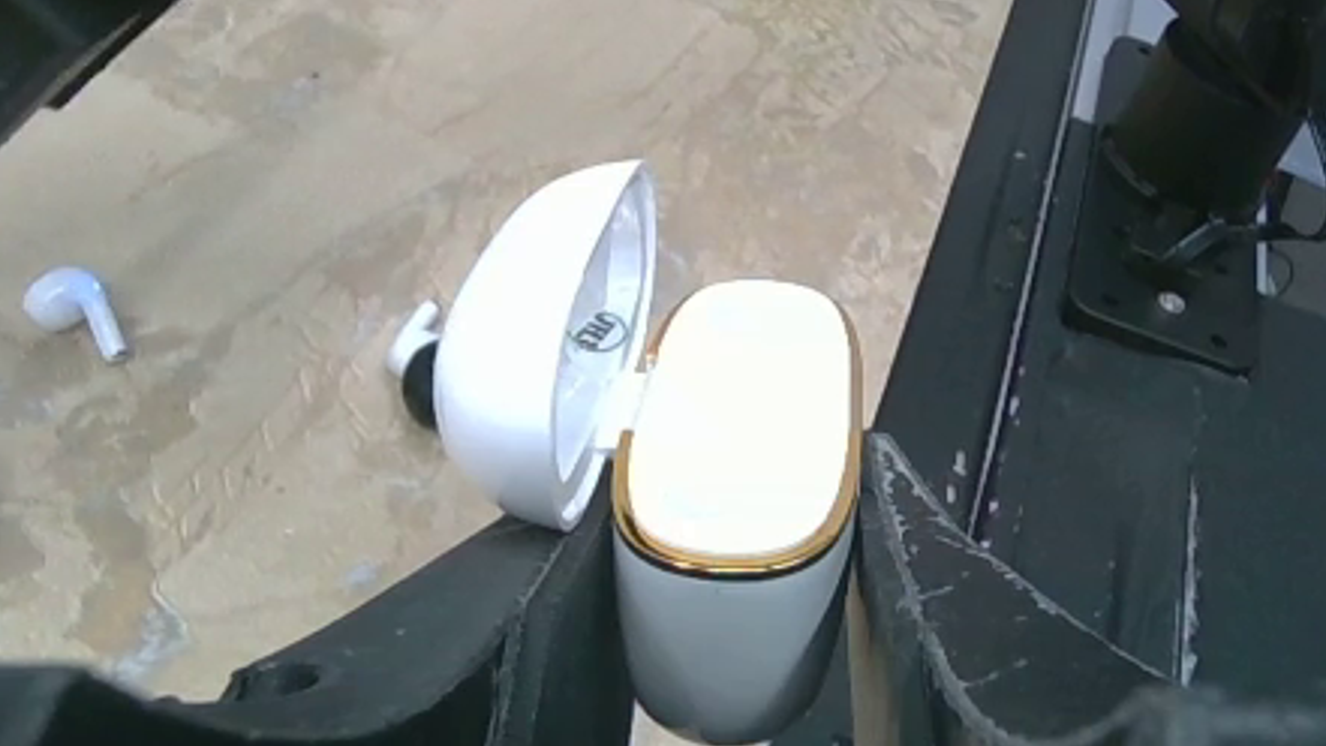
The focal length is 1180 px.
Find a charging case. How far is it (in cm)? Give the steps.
Pixel: (726, 416)
Opposite edges: (513, 214), (835, 627)
Apparent size = √((835 - 513)² + (627 - 214)²) = 524 px
Real size ≈ 5.0 cm
Distance = focal length · real size / apparent size = 1180 · 5.0 / 524 = 11.3 cm
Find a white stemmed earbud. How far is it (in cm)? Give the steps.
Pixel: (64, 302)
Opposite edges: (35, 283), (123, 329)
Apparent size = √((123 - 35)² + (329 - 283)²) = 99 px
Real size ≈ 2.7 cm
Distance = focal length · real size / apparent size = 1180 · 2.7 / 99 = 32.2 cm
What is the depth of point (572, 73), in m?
0.451
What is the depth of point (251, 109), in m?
0.395
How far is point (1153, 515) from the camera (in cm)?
35.8
